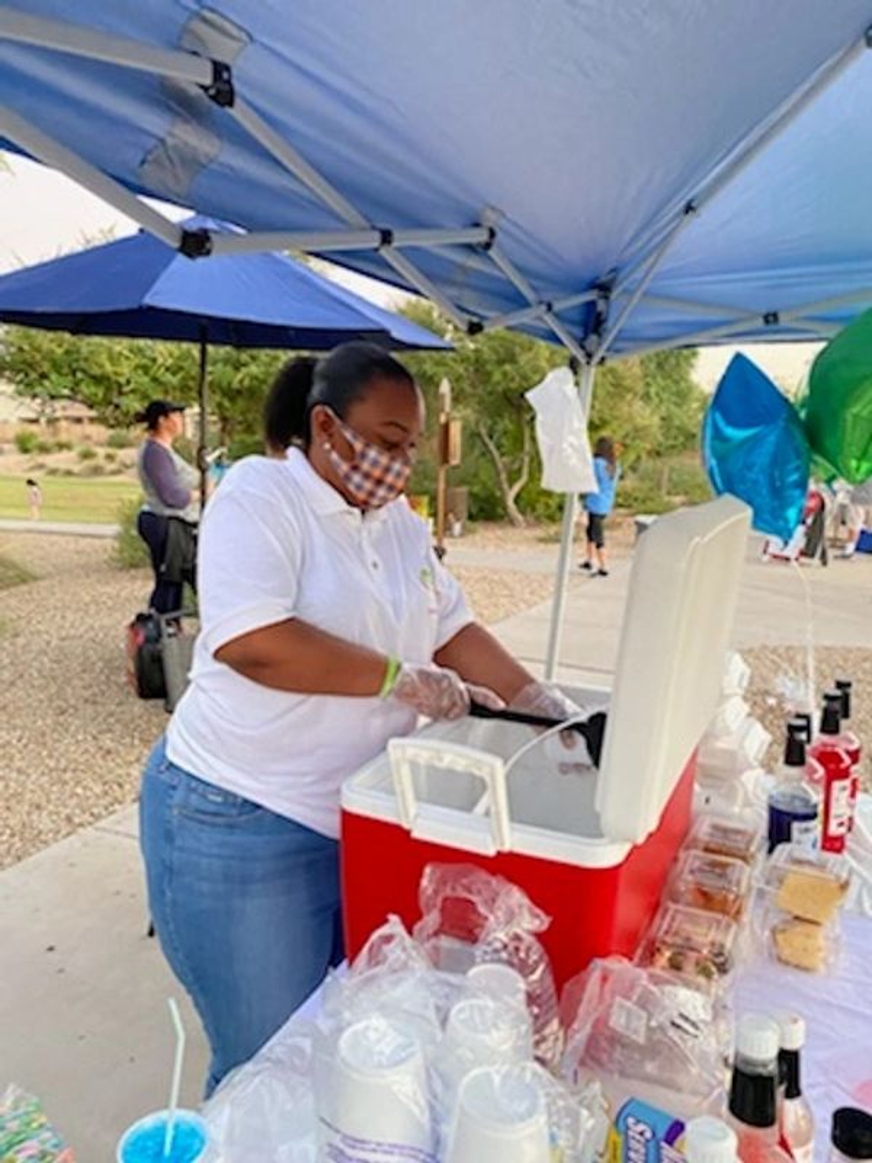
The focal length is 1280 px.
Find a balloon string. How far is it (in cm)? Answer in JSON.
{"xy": [808, 638], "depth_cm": 272.3}
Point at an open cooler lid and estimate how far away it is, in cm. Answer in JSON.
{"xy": [669, 660], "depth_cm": 160.4}
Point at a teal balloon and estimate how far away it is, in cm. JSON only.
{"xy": [757, 448], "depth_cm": 269.8}
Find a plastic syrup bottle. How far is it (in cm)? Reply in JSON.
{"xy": [833, 778], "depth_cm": 237.1}
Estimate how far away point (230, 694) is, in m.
2.092
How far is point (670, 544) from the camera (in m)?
1.615
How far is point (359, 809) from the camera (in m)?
1.791
